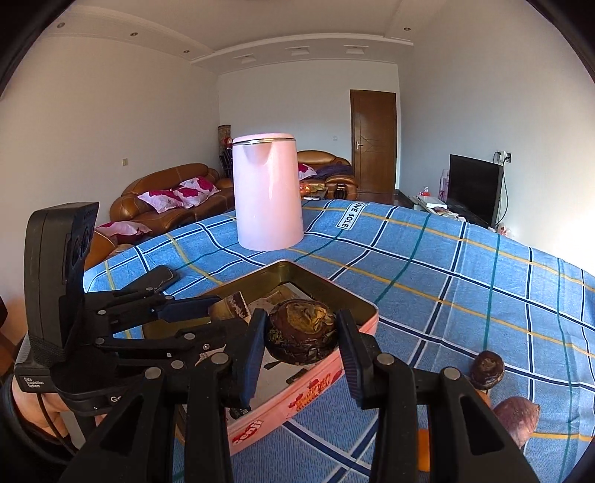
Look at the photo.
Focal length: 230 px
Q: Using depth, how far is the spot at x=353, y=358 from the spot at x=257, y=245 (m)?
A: 0.369
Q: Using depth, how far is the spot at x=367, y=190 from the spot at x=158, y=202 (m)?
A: 3.672
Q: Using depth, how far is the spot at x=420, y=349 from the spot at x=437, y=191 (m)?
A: 2.835
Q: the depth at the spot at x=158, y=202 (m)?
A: 1.934
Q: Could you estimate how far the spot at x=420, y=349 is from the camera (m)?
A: 0.202
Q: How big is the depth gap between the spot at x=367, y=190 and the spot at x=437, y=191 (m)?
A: 1.859
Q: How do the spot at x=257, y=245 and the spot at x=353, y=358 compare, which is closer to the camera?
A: spot at x=353, y=358
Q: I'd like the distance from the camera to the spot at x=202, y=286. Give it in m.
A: 0.319
